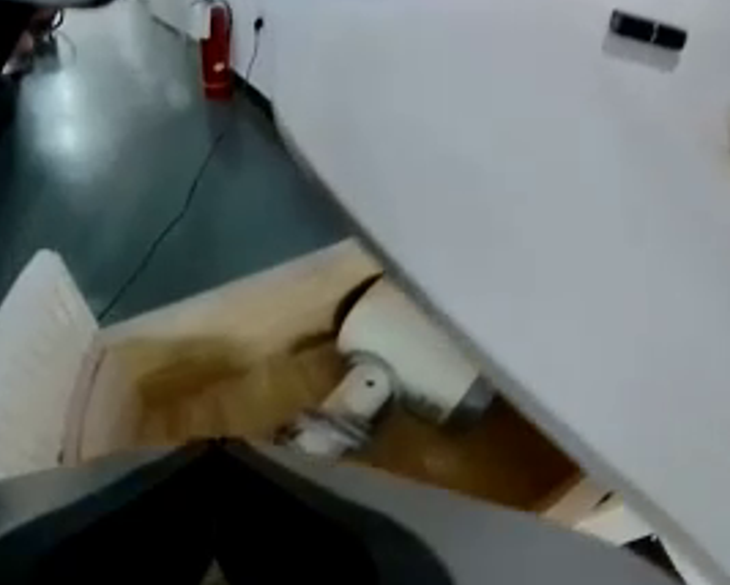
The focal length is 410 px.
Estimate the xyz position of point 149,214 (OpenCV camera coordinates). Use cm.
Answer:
(-77.1, -27.8, 133.6)

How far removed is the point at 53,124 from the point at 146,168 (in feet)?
2.61

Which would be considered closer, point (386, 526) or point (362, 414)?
point (386, 526)

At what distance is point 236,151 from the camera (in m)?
1.64

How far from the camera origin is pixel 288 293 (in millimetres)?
306

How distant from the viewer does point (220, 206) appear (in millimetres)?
1413

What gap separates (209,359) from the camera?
1.028 feet

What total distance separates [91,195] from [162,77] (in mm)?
1175

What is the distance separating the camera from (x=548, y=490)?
31.6cm

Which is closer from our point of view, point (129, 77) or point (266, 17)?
point (266, 17)

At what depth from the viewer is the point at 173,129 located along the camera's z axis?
170.5 centimetres

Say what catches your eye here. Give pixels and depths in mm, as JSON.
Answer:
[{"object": "hair dryer", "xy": [408, 351], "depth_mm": 323}]

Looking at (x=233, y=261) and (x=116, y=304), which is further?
(x=233, y=261)

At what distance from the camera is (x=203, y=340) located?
0.960ft

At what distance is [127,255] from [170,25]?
2674 millimetres

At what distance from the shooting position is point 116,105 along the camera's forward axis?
1808 millimetres

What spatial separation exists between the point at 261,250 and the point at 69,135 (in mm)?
1291

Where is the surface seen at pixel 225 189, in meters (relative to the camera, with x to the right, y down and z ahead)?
(-0.517, -0.390, 1.477)
